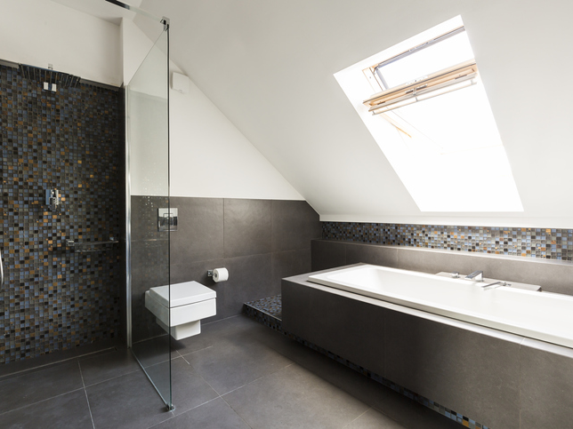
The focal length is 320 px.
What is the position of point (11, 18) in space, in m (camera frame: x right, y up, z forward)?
(-2.03, 1.45, 2.29)

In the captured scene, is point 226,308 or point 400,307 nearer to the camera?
point 400,307

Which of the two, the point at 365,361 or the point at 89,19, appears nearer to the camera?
the point at 365,361

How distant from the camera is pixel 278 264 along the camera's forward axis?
382 cm

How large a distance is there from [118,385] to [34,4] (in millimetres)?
2885

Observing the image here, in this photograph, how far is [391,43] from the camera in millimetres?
1919

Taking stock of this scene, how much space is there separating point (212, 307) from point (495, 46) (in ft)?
8.24

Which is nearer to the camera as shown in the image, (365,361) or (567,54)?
(567,54)

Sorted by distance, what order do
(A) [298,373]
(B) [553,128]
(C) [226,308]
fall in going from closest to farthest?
(B) [553,128] < (A) [298,373] < (C) [226,308]

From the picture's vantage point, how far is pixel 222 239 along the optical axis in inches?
131

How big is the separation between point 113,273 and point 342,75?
8.22ft

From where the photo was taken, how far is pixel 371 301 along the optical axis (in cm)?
215

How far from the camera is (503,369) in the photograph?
4.99 feet

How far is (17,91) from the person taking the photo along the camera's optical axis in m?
2.32

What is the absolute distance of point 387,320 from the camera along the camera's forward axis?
78.8 inches

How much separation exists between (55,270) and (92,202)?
61 centimetres

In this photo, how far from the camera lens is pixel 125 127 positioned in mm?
2616

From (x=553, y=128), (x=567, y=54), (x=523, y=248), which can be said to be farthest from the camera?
(x=523, y=248)

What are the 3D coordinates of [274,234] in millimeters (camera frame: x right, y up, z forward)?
(-148, -231, 3770)

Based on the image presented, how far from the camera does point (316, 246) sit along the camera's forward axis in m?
4.15

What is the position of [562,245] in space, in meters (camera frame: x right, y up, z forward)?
(2.04, -0.23, 2.46)

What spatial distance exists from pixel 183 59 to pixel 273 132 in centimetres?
107

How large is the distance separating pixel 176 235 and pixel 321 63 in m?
1.95
